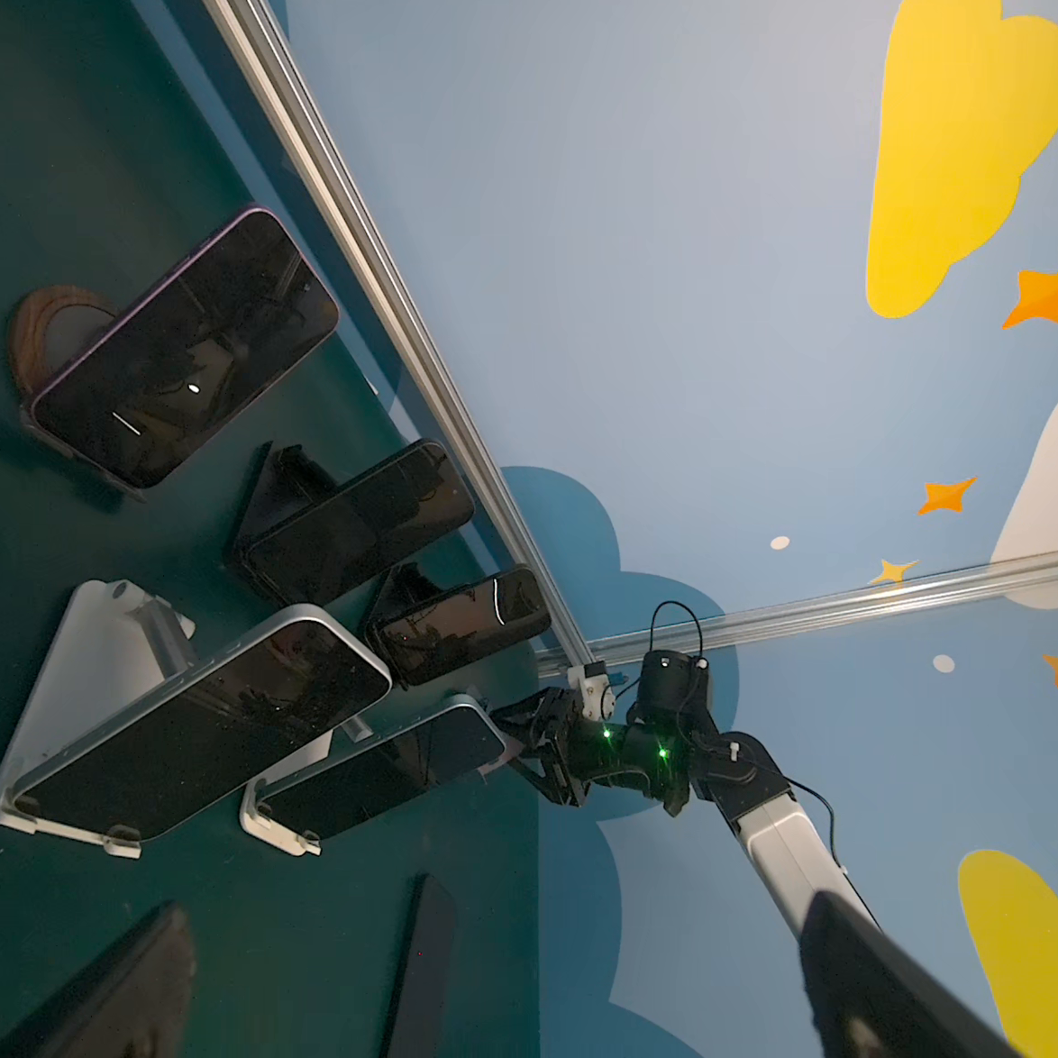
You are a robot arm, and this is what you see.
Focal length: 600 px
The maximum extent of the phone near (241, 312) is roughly 14.3 cm.
